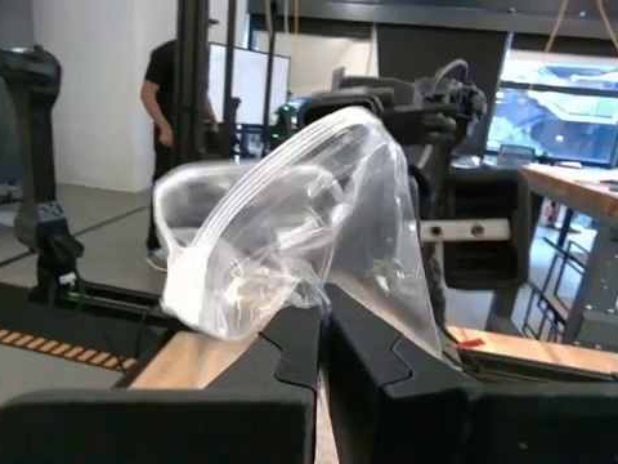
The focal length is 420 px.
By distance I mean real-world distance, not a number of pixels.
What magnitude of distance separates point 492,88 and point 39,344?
4717 millimetres

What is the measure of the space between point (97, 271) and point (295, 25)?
3.456 metres

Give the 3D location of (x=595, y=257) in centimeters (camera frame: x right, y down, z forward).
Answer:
(70.7, 6.2, 106.0)

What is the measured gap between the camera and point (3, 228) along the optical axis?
128.91 inches

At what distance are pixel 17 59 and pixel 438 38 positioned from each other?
15.706 ft

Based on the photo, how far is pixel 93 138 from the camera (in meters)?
4.530

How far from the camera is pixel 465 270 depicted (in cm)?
22.9

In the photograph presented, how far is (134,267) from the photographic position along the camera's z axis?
2.863m

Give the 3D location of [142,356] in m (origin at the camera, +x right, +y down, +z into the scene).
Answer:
(-0.247, 0.184, 0.608)

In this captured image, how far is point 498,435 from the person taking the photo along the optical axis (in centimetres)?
3.6

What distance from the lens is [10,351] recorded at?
1784mm

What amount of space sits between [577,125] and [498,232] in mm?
5095

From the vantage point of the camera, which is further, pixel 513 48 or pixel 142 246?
pixel 513 48

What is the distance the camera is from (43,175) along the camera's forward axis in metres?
0.653

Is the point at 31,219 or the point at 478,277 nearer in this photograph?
the point at 478,277

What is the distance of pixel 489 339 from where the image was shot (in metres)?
0.757

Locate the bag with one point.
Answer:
(291, 208)

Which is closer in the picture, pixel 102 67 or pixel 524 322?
pixel 524 322
